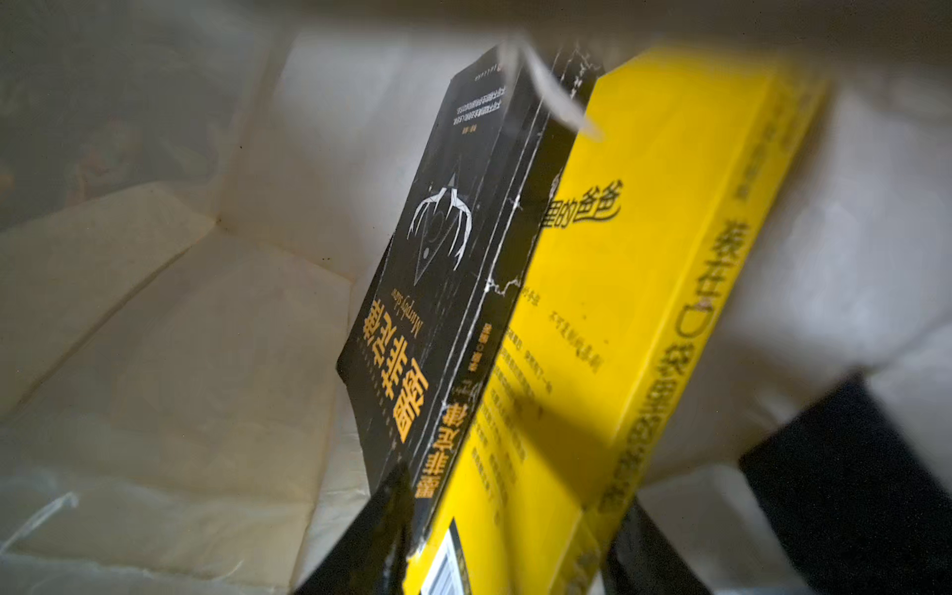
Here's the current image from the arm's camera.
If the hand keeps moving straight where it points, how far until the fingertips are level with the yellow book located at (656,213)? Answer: I'd say 0.7 centimetres.
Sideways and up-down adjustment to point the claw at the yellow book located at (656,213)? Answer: Adjust 3.4 centimetres to the right and 7.0 centimetres up.
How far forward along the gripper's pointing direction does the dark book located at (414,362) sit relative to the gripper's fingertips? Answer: 4.2 centimetres from the fingertips.
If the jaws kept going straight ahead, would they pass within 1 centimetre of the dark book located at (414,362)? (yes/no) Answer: No.
